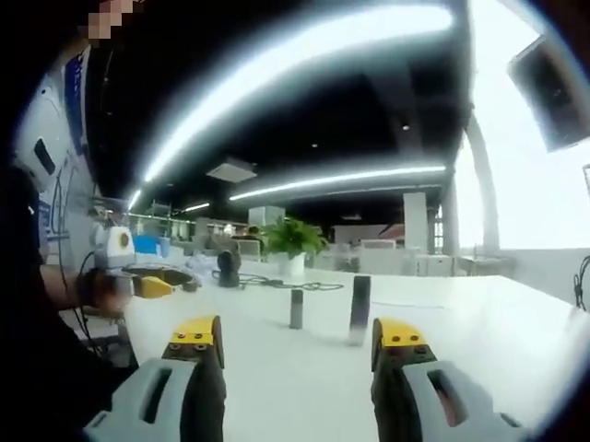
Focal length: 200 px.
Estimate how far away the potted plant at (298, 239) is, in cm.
106.4
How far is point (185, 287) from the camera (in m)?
0.523
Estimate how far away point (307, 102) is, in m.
2.180
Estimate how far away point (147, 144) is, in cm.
258.5
